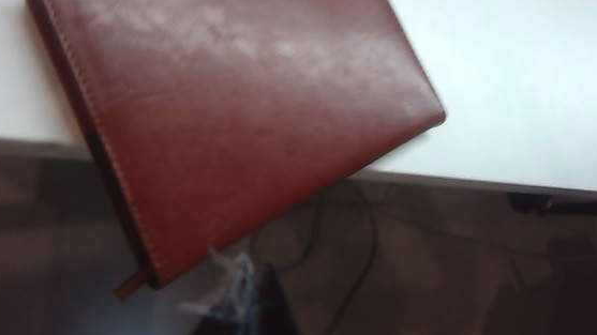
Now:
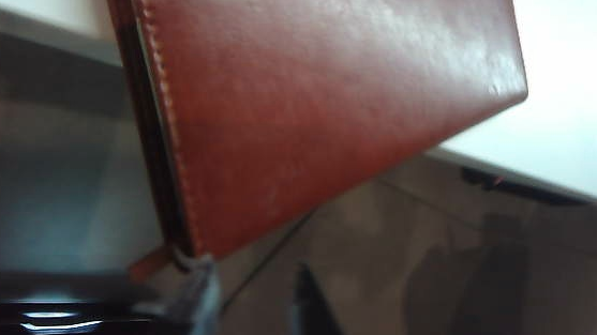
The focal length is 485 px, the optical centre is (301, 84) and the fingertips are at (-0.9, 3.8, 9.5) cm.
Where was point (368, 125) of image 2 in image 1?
[286, 163]
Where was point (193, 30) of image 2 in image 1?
[131, 124]
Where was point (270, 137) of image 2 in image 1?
[203, 185]
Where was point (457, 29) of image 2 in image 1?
[358, 77]
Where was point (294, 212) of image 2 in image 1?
[231, 233]
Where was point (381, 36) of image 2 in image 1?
[286, 97]
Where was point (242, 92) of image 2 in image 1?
[175, 157]
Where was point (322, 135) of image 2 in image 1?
[246, 176]
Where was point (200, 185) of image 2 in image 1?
[152, 225]
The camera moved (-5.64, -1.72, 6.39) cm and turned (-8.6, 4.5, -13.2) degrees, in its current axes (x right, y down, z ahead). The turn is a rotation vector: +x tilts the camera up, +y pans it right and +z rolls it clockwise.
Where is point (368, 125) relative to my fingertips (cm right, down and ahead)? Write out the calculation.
In image 1: (286, 163)
Lens distortion: small
Corrected for the turn = (286, 163) rotated by (8.6, -4.5, 13.2) degrees = (239, 81)
Disparity in x = 239 - 368 = -129 px
Pixels from centre = 239 - 301 = -62 px
Depth = (focal length * move right - pixels from centre * move ahead) / disparity = (485 * (-5.64) - (-62) * 6.39) / (-129) = (-2735.4 - (-396.18)) / (-129) = -2339.22 / (-129) = 18.1 cm
Right of the camera = (x - centre x) * depth / focal length = (368 - 301) * 18.1 / 485 = 2.5 cm
Down from the camera = (y - centre y) * depth / focal length = (125 - 84) * 18.1 / 485 = 1.5 cm
From the fingertips = (right, down, depth) - fingertips = (2.5, 1.5, 18.1) - (-0.9, 3.8, 9.5) = (3.4, -2.3, 8.6) cm
Would closing now pinch that exact spot? no
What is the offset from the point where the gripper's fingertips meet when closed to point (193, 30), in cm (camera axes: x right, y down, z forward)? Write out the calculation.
In image 1: (131, 124)
Lens distortion: small
Corrected for the turn = (131, 124) rotated by (8.6, -4.5, 13.2) degrees = (90, 6)
Disparity in x = 90 - 193 = -103 px
Pixels from centre = 90 - 301 = -211 px
Depth = (focal length * move right - pixels from centre * move ahead) / disparity = (485 * (-5.64) - (-211) * 6.39) / (-103) = (-2735.4 - (-1348.29)) / (-103) = -1387.11 / (-103) = 13.5 cm
Right of the camera = (x - centre x) * depth / focal length = (193 - 301) * 13.5 / 485 = -3.0 cm
Down from the camera = (y - centre y) * depth / focal length = (30 - 84) * 13.5 / 485 = -1.5 cm
From the fingertips = (right, down, depth) - fingertips = (-3.0, -1.5, 13.5) - (-0.9, 3.8, 9.5) = (-2.1, -5.3, 4.0) cm
Would closing now pinch that exact spot? no
